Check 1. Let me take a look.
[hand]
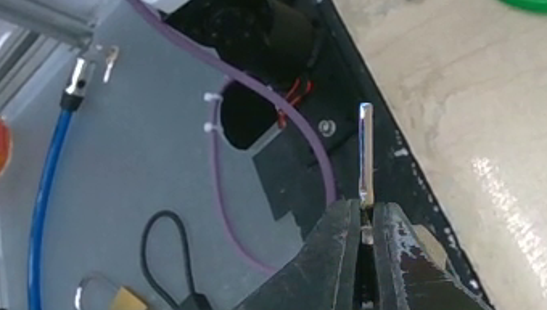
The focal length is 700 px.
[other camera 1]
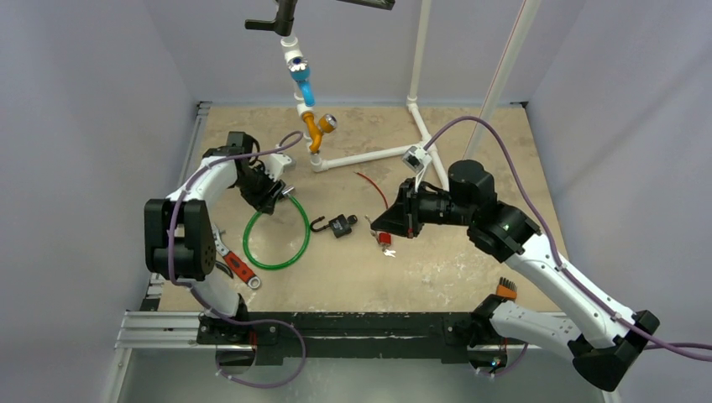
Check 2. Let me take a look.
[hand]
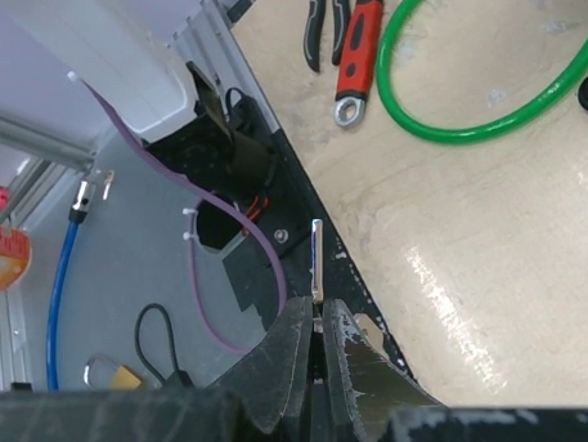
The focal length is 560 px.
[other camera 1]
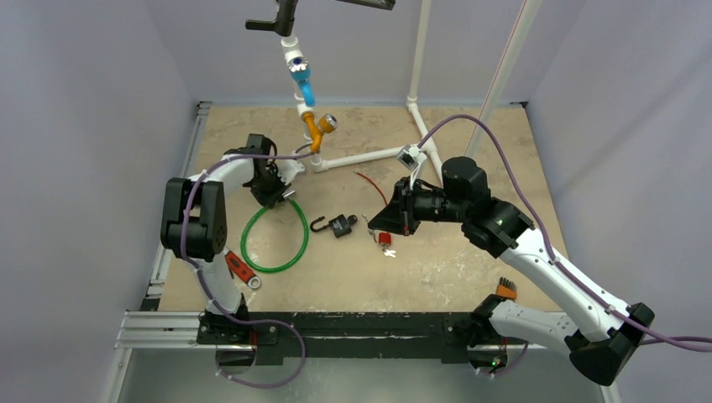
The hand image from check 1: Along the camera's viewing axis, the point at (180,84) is 0.70 meters out.
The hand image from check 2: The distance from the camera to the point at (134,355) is 0.65 meters.
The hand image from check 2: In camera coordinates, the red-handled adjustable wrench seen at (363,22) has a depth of 0.54 meters.
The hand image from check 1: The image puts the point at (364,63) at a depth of 0.55 meters.
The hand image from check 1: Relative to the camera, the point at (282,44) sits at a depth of 0.54 meters.
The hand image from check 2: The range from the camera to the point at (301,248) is 0.53 meters.
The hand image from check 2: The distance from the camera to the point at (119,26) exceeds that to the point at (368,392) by 0.30 meters.
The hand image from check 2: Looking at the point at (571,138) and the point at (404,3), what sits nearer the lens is the point at (571,138).
